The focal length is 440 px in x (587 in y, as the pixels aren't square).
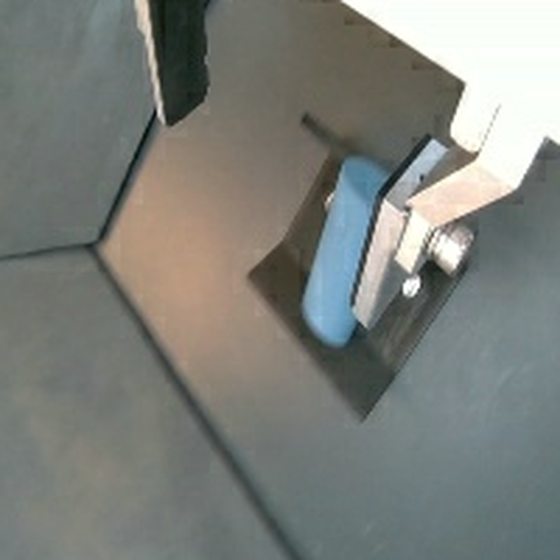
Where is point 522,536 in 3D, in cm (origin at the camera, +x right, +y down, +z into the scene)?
(16.1, 12.8, 30.3)

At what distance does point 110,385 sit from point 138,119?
0.196 metres

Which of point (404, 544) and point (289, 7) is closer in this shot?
point (404, 544)

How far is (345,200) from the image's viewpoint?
26.4 centimetres

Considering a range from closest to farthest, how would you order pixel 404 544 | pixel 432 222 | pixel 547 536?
pixel 432 222 < pixel 547 536 < pixel 404 544

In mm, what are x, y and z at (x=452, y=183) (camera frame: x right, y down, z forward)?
(38, -16, 99)

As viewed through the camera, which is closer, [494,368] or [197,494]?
[494,368]

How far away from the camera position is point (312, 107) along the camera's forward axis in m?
0.359

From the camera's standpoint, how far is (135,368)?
0.415 meters

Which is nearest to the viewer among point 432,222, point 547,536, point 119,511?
point 432,222

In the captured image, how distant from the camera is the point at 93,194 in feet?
1.444

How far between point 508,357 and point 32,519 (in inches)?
14.98

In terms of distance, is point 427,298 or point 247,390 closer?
point 427,298

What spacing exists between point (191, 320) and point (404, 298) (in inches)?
7.74

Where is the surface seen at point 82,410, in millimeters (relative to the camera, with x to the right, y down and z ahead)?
(-183, 91, 392)

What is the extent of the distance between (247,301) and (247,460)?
10.7 cm

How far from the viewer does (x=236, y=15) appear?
387 mm

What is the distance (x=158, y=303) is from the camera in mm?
431

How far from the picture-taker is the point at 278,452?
37.7 cm

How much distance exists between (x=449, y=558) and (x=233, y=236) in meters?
0.252

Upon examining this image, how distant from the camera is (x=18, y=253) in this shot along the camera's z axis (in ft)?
1.472

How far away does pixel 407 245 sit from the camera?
113 mm

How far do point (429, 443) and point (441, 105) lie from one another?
18.4cm
